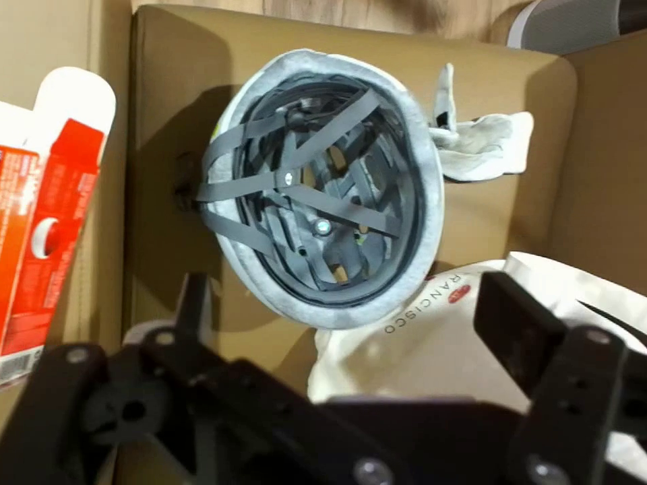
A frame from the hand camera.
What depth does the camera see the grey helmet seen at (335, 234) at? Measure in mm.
Approximately 508 millimeters.
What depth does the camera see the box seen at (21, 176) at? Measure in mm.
Approximately 251 millimeters.
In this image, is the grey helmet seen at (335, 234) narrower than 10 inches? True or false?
True.
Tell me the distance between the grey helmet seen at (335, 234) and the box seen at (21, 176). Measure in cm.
Approximately 32.8 centimeters.
